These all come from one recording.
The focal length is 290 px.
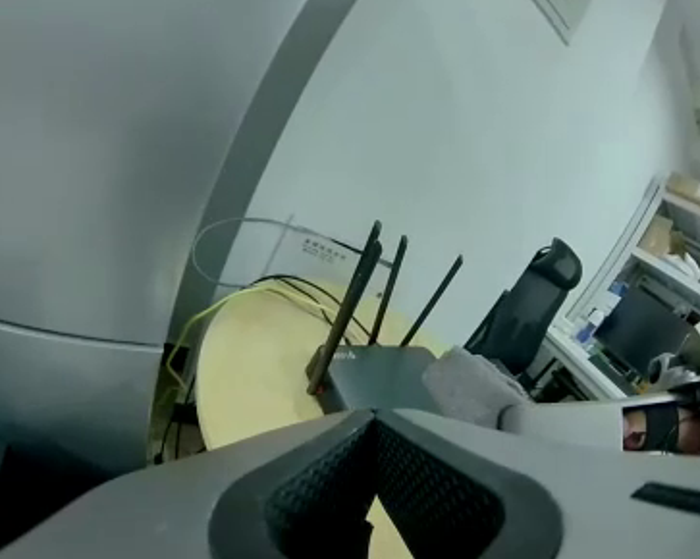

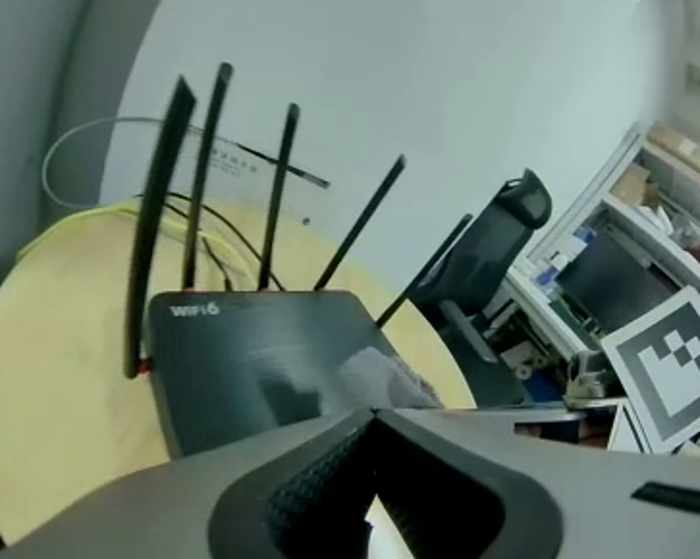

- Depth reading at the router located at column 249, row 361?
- 9.2 in.
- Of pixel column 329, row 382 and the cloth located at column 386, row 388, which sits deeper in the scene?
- Pixel column 329, row 382.
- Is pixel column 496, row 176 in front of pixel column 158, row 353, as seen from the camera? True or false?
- False.
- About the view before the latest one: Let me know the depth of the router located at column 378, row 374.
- 15.8 in.
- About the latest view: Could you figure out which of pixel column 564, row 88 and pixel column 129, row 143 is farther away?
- Pixel column 564, row 88.
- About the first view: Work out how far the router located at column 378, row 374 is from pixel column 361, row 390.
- 2.0 in.
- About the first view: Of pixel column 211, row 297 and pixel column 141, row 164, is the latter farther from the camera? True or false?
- False.
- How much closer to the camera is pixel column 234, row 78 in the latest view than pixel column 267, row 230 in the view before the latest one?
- 9.6 in.
